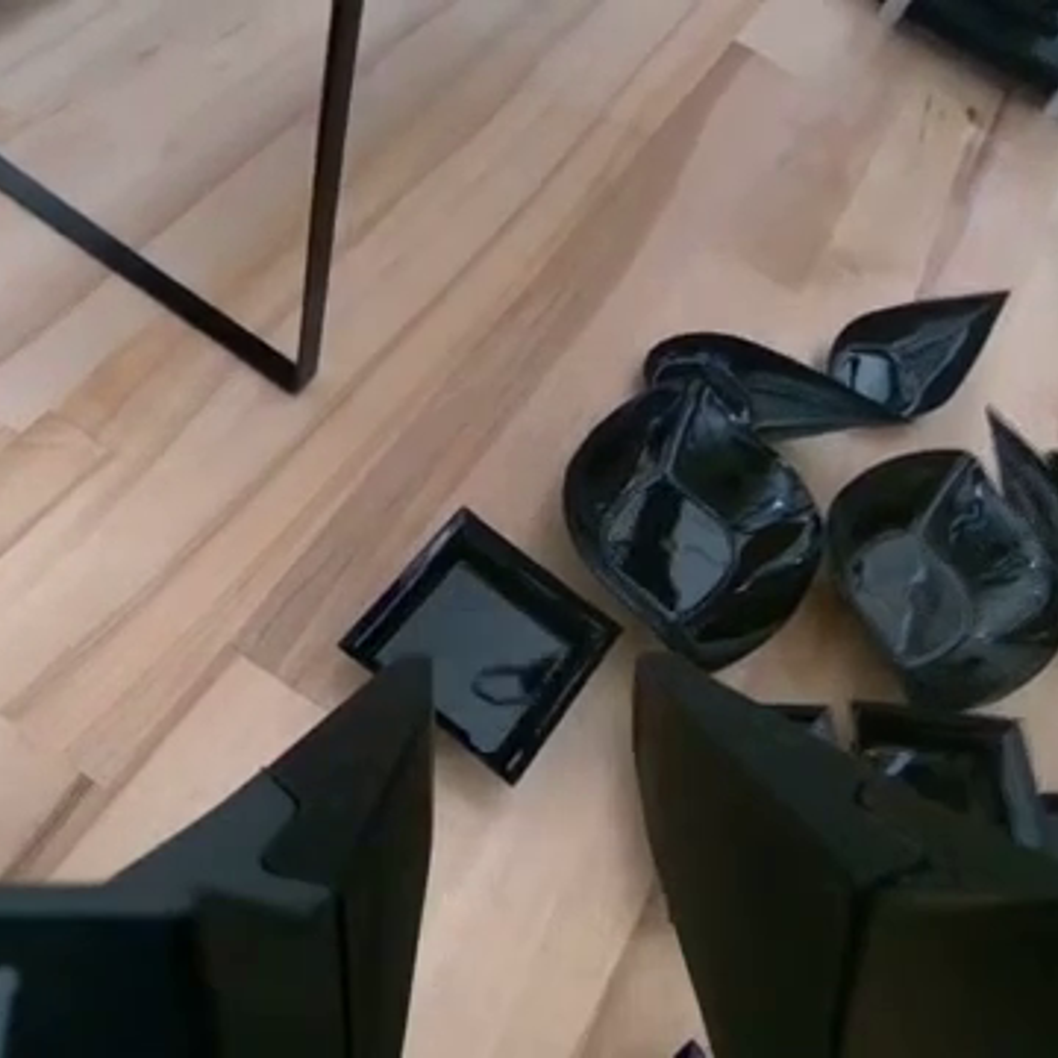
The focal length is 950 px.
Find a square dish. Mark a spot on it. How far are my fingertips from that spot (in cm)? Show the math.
Where the fingertips would meet: pixel (542, 704), depth ≈ 11.0 cm
Square dish: pixel (483, 639), depth ≈ 28.4 cm
Ahead = object depth - fingertip depth = 28.4 - 11.0 = 17.4 cm
Right of the fingertips ≈ -0.1 cm
Down from the fingertips ≈ 1.1 cm
Total distance = sqrt(ahead^2 + right^2 + down^2) = sqrt(17.4^2 + (-0.1)^2 + 1.1^2) = 17.4 cm
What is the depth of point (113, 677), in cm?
26.2
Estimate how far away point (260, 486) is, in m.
0.30
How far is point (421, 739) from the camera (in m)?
0.09
